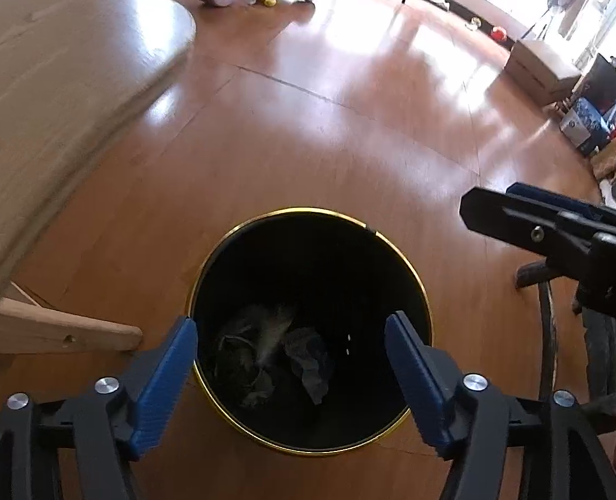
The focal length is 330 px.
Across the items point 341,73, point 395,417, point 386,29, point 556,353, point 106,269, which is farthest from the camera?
point 386,29

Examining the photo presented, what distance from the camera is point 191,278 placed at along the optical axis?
54.4 centimetres

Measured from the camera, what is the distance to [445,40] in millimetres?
1613

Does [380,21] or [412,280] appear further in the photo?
[380,21]

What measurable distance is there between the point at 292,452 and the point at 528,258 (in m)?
0.910

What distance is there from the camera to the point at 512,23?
2.081 m

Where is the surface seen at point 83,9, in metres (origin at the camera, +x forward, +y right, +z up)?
(0.147, -0.158, 0.171)

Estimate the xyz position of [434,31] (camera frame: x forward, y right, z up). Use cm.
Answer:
(163.6, 81.7, 135.1)

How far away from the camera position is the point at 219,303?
0.373 m

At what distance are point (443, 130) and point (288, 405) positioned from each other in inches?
38.31

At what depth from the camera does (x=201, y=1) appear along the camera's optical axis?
107.2 centimetres

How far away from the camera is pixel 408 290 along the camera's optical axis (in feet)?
1.162

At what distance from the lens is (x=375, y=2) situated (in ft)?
5.278

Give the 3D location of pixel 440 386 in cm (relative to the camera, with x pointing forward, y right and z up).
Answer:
(7.6, 3.4, -3.5)

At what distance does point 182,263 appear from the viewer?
1.810 ft

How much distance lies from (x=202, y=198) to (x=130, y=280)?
217 millimetres

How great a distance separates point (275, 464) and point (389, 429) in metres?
0.268

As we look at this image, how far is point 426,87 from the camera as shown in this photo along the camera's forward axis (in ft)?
3.746

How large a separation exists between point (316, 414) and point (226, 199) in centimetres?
43.2

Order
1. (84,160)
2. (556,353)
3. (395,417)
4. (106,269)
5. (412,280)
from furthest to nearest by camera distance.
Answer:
(556,353), (106,269), (412,280), (395,417), (84,160)

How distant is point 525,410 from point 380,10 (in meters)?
2.100

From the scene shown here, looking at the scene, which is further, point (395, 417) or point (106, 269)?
point (106, 269)

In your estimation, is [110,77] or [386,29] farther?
[386,29]
